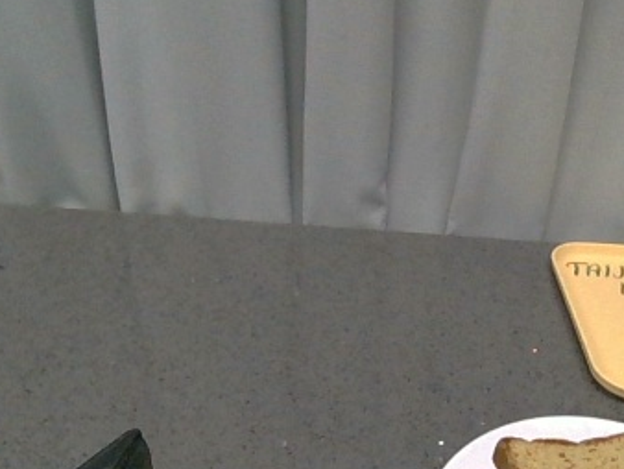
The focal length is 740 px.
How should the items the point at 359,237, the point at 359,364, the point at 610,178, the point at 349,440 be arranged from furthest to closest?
the point at 359,237 → the point at 610,178 → the point at 359,364 → the point at 349,440

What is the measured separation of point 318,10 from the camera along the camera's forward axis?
2.110 ft

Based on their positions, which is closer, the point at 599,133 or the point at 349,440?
the point at 349,440

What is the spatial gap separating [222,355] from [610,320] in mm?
319

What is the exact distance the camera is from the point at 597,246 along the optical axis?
0.692 meters

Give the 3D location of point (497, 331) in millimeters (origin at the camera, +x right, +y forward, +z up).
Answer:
(151, 587, -79)

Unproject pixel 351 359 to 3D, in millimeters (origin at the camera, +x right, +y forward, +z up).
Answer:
(30, 552, -94)

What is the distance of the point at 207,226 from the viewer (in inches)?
29.88

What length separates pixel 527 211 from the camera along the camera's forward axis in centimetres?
71.1

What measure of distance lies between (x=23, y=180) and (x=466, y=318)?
467mm

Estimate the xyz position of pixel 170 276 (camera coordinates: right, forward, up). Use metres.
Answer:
(-0.123, 0.666, -0.038)

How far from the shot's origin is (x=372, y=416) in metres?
0.491

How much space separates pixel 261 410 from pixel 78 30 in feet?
1.330

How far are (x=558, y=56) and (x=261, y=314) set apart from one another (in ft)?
1.103

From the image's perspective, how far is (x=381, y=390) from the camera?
1.694ft

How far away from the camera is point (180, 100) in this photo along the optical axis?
28.14 inches

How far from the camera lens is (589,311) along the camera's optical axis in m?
0.604

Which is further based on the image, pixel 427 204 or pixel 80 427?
pixel 427 204

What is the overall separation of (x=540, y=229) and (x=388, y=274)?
168mm

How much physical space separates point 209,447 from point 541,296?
0.330 meters

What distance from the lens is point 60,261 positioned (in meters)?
0.690

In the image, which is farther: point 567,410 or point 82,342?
point 82,342

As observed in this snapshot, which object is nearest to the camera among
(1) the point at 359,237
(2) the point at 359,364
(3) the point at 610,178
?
(2) the point at 359,364
